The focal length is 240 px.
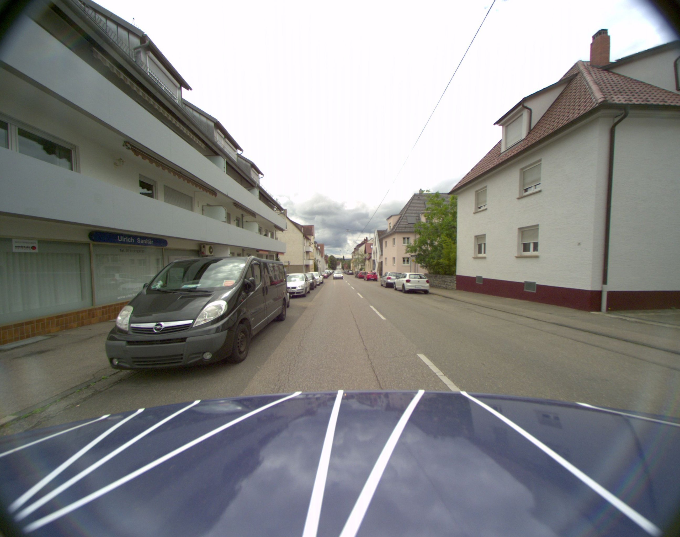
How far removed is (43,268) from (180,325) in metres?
6.13

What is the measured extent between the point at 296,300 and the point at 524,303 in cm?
1159

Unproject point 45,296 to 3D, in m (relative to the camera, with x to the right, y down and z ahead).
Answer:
(-7.74, 0.65, 6.25)

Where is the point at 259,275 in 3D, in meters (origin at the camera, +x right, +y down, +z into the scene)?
(-1.88, 0.09, 5.52)

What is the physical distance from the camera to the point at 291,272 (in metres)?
44.2

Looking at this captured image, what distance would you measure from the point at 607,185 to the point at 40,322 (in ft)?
56.9

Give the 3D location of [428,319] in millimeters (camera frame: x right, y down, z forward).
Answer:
(2947, 1630, 8117)

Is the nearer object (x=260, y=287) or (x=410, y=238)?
(x=260, y=287)

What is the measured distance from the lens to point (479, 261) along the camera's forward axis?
15031 mm

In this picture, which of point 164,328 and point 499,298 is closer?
point 164,328

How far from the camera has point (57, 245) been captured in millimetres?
6317

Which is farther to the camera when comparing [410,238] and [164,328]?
[410,238]

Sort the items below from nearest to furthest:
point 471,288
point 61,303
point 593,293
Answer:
point 61,303
point 593,293
point 471,288

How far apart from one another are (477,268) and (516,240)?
11.7 ft

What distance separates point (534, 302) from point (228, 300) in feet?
41.7

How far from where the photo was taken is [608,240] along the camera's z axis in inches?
323

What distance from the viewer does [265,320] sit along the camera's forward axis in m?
5.68

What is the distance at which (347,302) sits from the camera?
1238 centimetres

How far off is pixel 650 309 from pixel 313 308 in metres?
12.4

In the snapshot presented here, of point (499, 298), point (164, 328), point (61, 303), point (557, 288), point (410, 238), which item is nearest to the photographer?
point (164, 328)

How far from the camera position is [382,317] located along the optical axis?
27.5 feet

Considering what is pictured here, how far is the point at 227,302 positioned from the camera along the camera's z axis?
4.00m

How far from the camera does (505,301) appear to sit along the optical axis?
12.3 m
